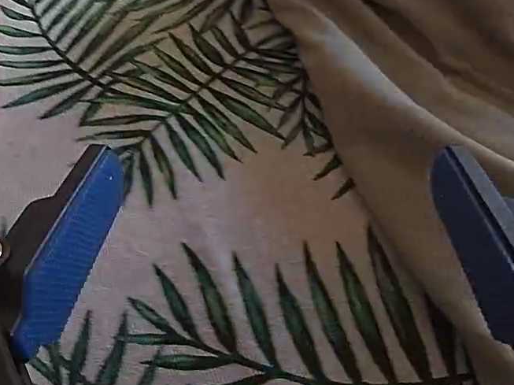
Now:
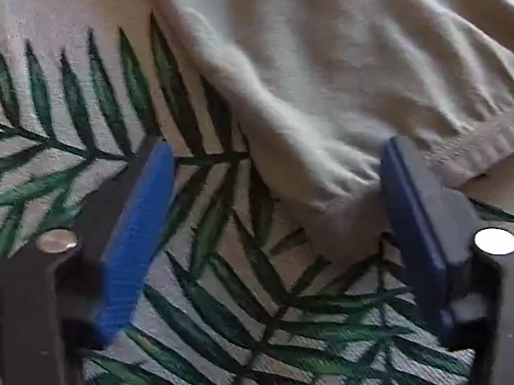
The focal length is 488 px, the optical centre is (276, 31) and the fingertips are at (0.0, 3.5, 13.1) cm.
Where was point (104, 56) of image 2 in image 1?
[324, 276]
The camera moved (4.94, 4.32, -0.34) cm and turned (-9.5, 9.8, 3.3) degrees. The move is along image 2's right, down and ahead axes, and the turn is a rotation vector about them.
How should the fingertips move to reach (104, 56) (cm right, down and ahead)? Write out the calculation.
Match in image 1: (324, 276)
Lens distortion: too large to triangulate
Estimated depth ≈ 15.1 cm
Right of the camera ≈ -5.6 cm
Down from the camera ≈ 0.8 cm
Offset = (right, down, depth) − fingertips = (-5.6, 0.8, 15.1) − (0.0, 3.5, 13.1) = (-5.6, -2.7, 2.0) cm
Would closing now pinch that exact spot? no
